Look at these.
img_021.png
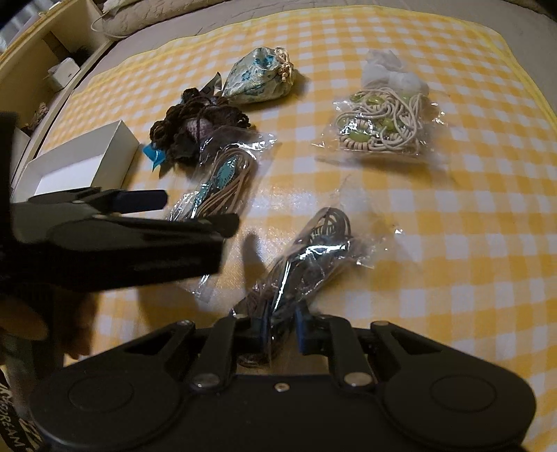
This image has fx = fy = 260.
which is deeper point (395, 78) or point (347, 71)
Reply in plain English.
In this photo, of point (395, 78) and point (347, 71), the more distant one is point (347, 71).

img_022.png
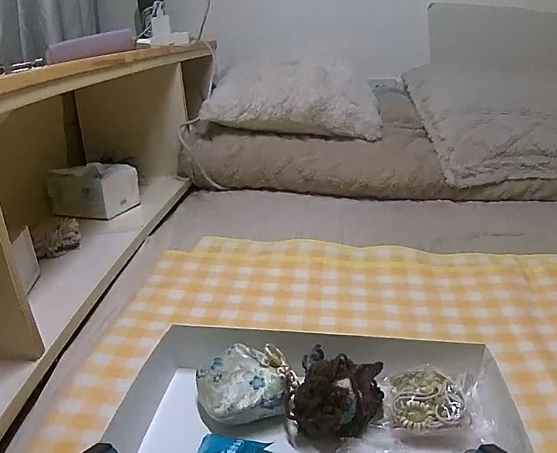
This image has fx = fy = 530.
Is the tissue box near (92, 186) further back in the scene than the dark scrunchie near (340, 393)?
Yes

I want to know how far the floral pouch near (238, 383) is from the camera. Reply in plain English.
The depth of the floral pouch near (238, 383) is 43.4 cm.

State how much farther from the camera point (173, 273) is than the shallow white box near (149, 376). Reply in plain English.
Subtracting the depth of the shallow white box near (149, 376) from that of point (173, 273) gives 28.2 cm.

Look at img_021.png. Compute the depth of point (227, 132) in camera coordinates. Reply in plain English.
The depth of point (227, 132) is 23.5 cm.

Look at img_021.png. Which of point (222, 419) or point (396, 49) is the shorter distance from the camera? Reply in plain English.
Comparing how far point (222, 419) and point (396, 49) are from the camera, the nearer is point (222, 419).

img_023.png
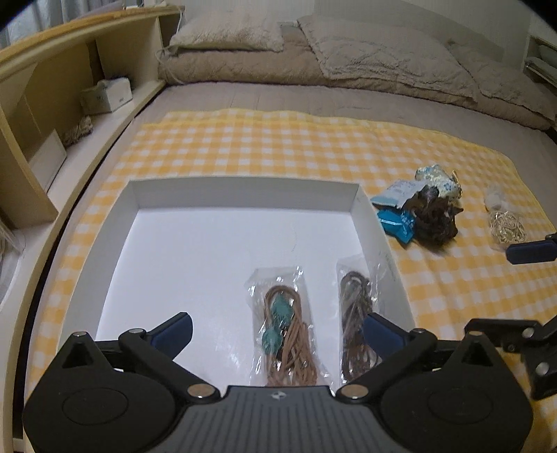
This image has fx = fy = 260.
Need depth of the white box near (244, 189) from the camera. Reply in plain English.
From the viewpoint of this photo, the white box near (244, 189) is 32.8 cm away.

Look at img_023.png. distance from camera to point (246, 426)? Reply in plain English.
Relative to the camera, point (246, 426) sits at a depth of 4.5 cm.

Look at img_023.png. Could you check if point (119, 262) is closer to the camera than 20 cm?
No

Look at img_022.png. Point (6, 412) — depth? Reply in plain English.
Point (6, 412) is at a depth of 42.3 cm.

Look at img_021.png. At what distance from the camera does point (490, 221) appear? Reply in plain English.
The camera's distance to point (490, 221) comes out to 16.5 cm.

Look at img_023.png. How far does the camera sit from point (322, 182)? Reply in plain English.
The camera's distance to point (322, 182) comes out to 32.6 cm.

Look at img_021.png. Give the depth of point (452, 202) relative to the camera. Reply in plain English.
From the lens, point (452, 202) is about 17.8 cm away.

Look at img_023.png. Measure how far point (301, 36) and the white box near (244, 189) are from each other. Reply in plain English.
The direct distance between point (301, 36) and the white box near (244, 189) works out to 83.3 cm.

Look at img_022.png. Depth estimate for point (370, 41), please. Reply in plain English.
Point (370, 41) is at a depth of 134.1 cm.

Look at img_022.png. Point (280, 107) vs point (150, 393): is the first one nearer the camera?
No

